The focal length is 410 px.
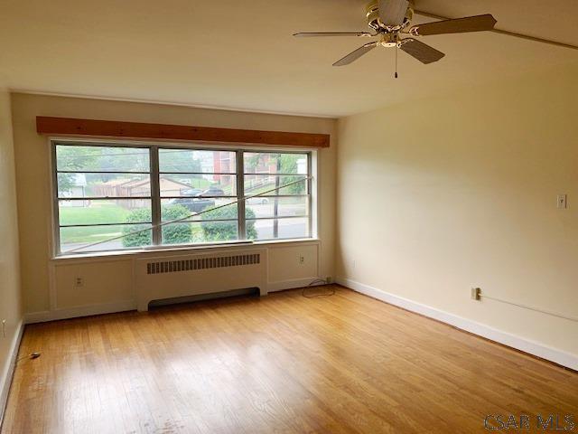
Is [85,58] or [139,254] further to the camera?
[139,254]

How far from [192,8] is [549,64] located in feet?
8.85

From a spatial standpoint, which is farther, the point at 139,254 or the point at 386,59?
the point at 139,254

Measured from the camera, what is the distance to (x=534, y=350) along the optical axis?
342cm

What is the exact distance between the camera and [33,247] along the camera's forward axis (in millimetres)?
4160

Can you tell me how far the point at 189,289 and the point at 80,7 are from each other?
11.1ft

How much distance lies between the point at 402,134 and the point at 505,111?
1248 millimetres

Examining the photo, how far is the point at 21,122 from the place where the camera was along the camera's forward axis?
404 cm

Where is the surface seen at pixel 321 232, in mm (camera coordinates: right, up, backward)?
(467, -224, -5793)

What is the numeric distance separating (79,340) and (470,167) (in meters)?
4.00

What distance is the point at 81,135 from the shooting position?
4.25 metres

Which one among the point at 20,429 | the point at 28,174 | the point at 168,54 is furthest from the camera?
the point at 28,174

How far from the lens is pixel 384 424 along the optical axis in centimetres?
243

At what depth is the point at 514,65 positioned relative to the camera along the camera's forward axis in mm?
3148

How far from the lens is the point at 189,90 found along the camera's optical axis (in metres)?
3.97

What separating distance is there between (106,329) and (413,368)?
2.90 m

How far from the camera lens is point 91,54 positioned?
284 cm

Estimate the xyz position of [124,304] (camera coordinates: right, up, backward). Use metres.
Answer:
(-1.85, -0.98, -4.60)

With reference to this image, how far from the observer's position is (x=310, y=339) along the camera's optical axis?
12.5 feet

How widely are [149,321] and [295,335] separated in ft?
5.19

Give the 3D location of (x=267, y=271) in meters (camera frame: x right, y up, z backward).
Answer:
(-0.28, -0.72, -5.36)

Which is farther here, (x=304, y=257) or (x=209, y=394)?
(x=304, y=257)

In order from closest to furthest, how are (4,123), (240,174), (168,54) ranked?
(168,54)
(4,123)
(240,174)
